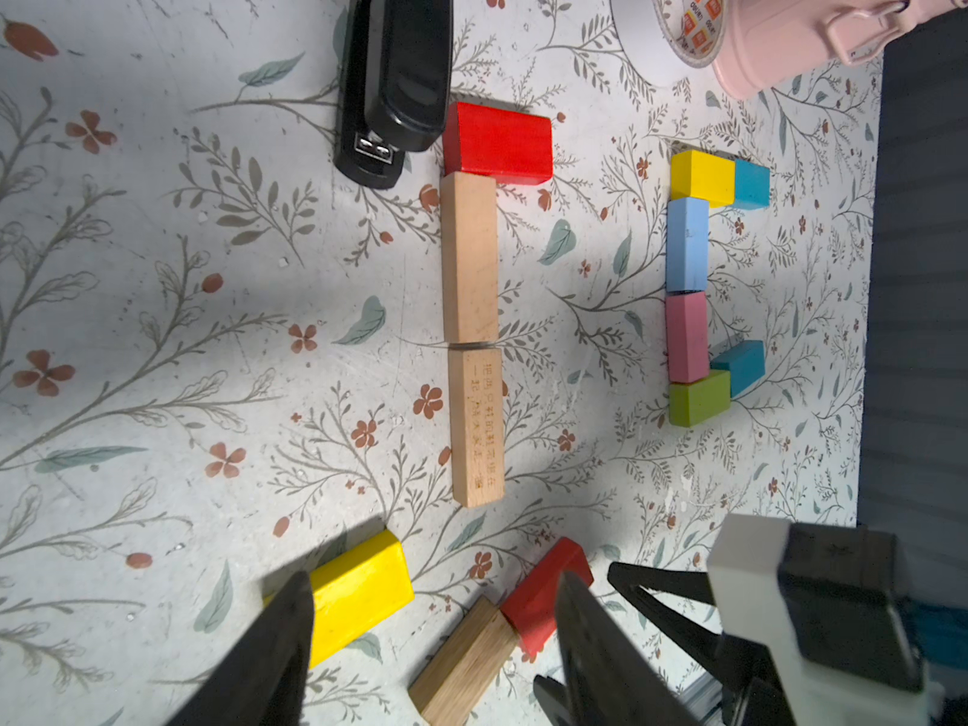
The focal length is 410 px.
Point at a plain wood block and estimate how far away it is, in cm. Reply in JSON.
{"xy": [467, 192], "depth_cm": 19.1}
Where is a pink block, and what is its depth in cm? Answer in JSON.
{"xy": [685, 306], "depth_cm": 28.9}
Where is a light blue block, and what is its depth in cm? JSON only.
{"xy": [685, 210], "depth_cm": 28.3}
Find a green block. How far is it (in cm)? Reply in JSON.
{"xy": [701, 399], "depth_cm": 30.6}
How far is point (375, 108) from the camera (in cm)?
13.9
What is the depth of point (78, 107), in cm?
13.1
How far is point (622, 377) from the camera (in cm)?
28.0
